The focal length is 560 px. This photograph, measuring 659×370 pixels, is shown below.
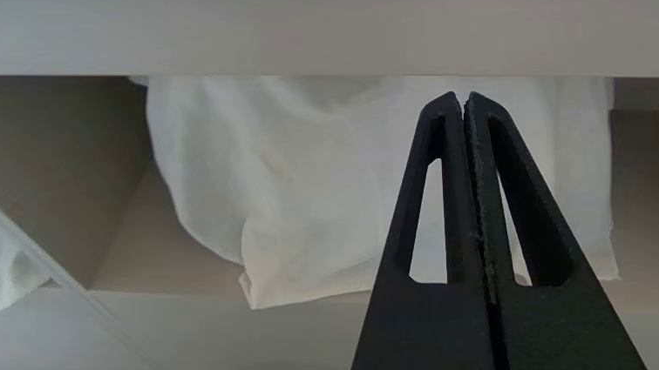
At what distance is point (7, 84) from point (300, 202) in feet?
1.125

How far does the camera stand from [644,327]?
687 mm

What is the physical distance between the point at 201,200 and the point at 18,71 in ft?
0.959

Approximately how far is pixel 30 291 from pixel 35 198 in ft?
0.583

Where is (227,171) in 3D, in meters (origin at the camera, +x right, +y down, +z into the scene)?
(-0.118, -0.017, 0.695)

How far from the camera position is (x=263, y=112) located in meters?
0.615

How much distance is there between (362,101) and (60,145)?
16.02 inches

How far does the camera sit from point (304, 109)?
0.600 metres

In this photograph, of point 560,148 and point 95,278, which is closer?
point 560,148

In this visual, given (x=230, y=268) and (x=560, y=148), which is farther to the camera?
(x=230, y=268)

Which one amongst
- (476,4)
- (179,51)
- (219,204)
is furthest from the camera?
(219,204)

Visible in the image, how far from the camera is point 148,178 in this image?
3.014 feet

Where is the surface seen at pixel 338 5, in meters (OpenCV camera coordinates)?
(0.006, -0.116, 0.364)

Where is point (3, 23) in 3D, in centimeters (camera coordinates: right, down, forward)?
(-22.7, -11.5, 42.9)

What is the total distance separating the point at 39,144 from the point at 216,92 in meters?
0.259

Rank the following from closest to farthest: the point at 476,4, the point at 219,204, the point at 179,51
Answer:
the point at 476,4, the point at 179,51, the point at 219,204

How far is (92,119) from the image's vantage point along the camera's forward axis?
81.5cm

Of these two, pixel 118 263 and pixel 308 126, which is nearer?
pixel 308 126

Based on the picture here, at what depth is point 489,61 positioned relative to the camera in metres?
0.383

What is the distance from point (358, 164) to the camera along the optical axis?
0.638 m

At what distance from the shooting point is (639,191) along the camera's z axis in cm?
74.5

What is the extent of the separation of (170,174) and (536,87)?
1.417 ft

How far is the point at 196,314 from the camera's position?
0.837 metres
